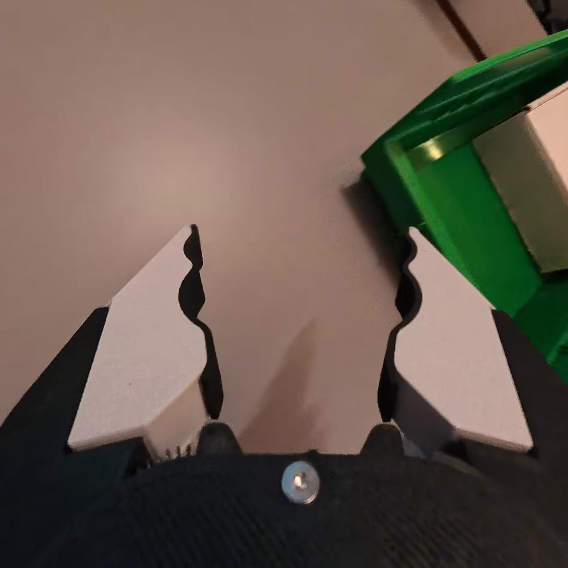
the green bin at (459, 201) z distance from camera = 11.5 in
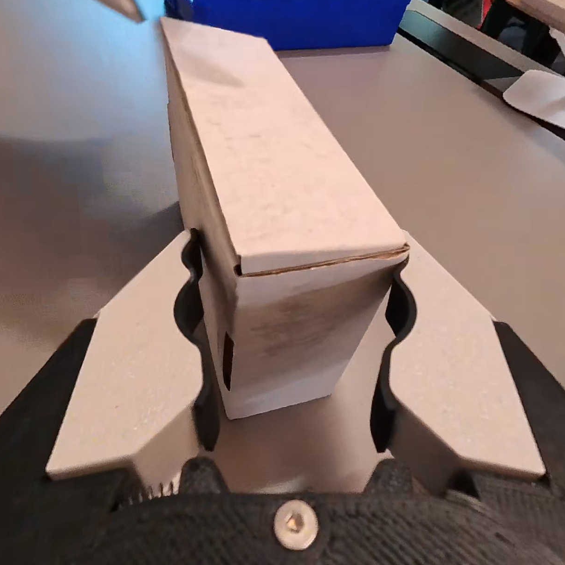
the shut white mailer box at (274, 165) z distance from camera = 4.6 in
